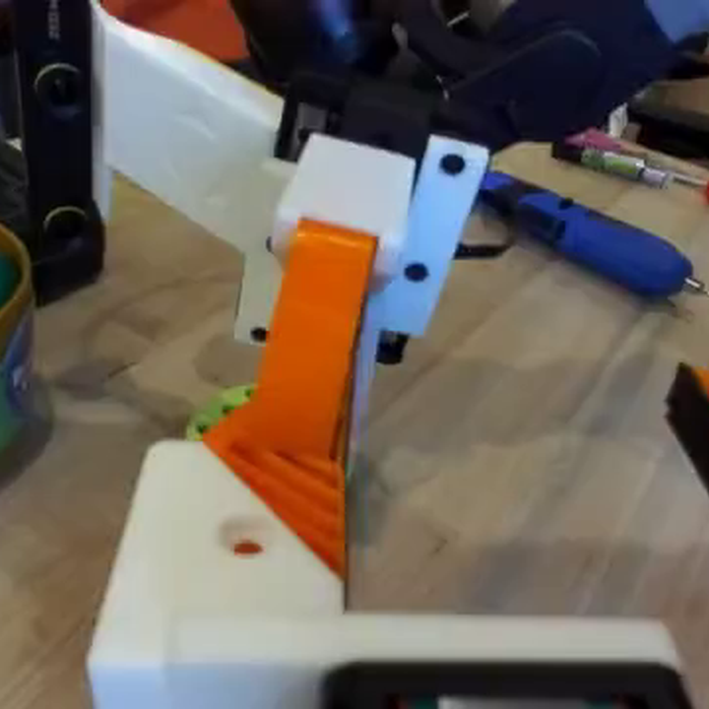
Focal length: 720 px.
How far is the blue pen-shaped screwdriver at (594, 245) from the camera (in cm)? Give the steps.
True size ≈ 4.5 cm
Edges: (585, 266), (609, 216)
Apparent size = √((609 - 585)² + (266 - 216)²) = 55 px
Depth = focal length × true size / apparent size = 720 × 4.5 / 55 = 58.9 cm
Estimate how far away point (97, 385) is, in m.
0.41
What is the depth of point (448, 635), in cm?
8.9
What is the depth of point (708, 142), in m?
1.27
